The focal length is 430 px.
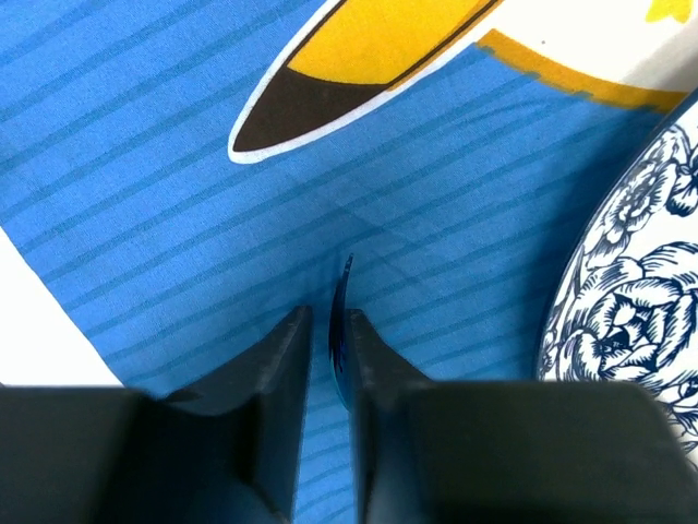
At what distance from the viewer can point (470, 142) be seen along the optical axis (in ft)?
0.411

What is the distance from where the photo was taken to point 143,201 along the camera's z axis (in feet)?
0.441

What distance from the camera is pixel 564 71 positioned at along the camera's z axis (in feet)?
0.383

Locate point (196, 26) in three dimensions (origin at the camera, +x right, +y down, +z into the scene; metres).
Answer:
(-0.040, -0.066, 0.116)

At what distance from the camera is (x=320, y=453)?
17.5 centimetres

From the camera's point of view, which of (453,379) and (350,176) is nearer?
(350,176)

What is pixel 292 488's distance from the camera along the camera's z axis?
10.8cm

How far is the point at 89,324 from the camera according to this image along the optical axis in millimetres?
151

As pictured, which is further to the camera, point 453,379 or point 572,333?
point 453,379

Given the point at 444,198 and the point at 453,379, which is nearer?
the point at 444,198

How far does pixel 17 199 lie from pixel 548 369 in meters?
0.177

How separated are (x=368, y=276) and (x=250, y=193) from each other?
0.047m

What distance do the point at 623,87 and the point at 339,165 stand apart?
0.083m

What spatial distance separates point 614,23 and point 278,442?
0.439ft

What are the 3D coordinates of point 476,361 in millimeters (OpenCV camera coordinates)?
(49, 34, 157)

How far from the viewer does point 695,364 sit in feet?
0.482

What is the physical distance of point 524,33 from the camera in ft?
0.373
